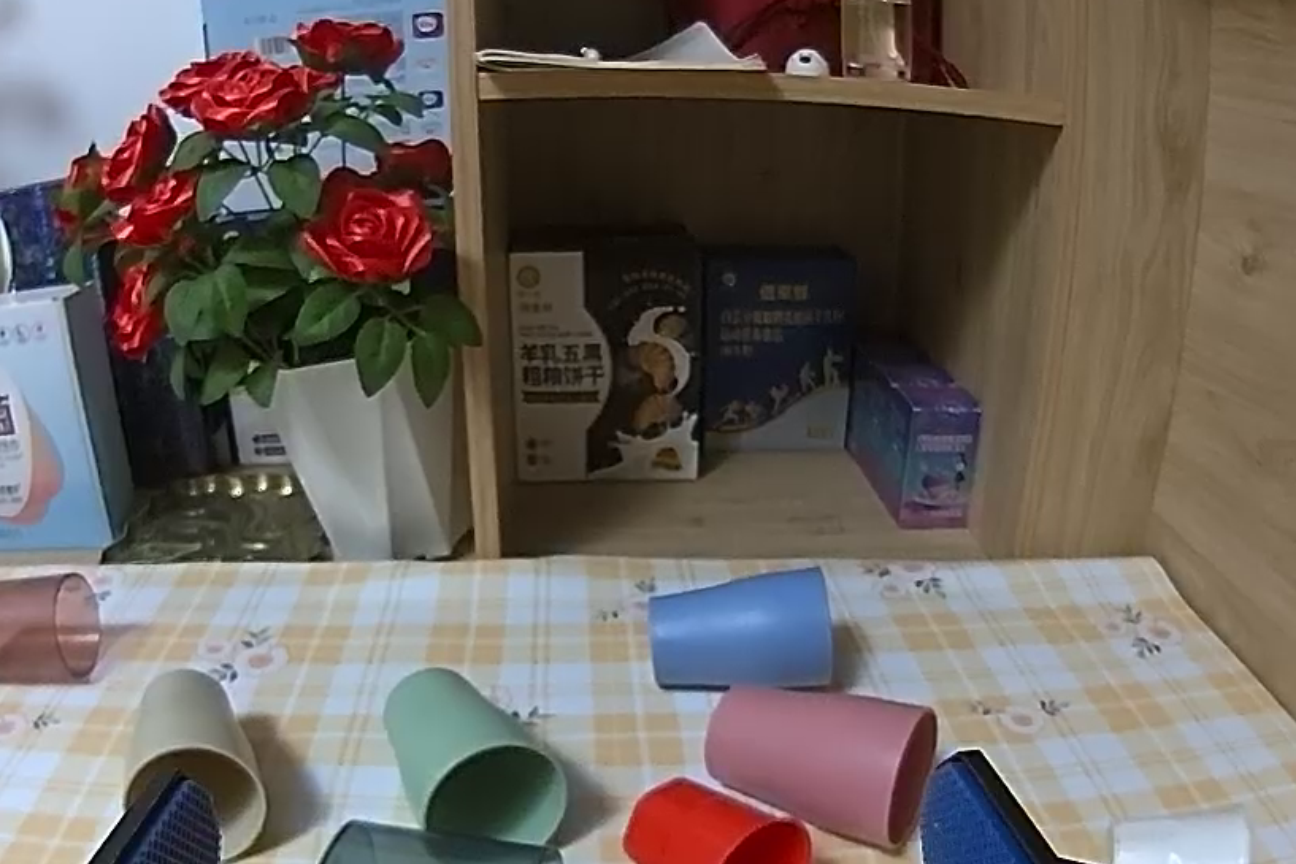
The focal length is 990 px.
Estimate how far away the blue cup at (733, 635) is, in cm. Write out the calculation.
True span ~ 10.7 cm
Edges: (649, 645), (833, 625)
Span in the image = sqrt((833 - 649)**2 + (645 - 625)**2) = 185 px
Distance from the camera = focal length * true span / span in the image = 990 * 10.7 / 185 = 57.3 cm
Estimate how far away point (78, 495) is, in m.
0.811
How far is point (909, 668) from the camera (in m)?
0.596
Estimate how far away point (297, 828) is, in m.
0.476
